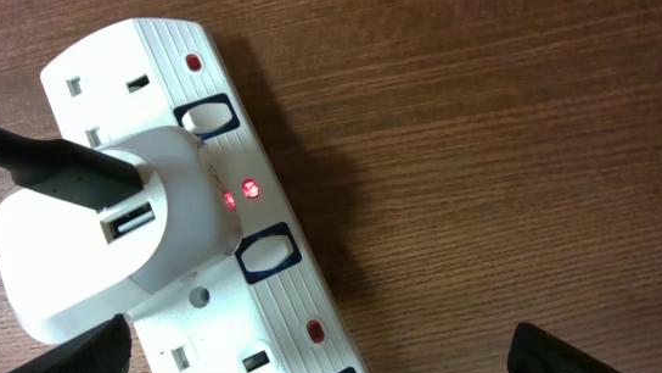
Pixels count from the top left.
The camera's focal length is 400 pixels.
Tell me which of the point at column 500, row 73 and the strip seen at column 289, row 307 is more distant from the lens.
point at column 500, row 73
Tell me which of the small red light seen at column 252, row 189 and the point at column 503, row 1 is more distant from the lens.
point at column 503, row 1
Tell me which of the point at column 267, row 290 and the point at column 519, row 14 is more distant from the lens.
point at column 519, row 14
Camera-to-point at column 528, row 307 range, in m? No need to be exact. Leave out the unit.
0.15
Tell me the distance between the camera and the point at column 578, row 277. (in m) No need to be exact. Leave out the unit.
0.15
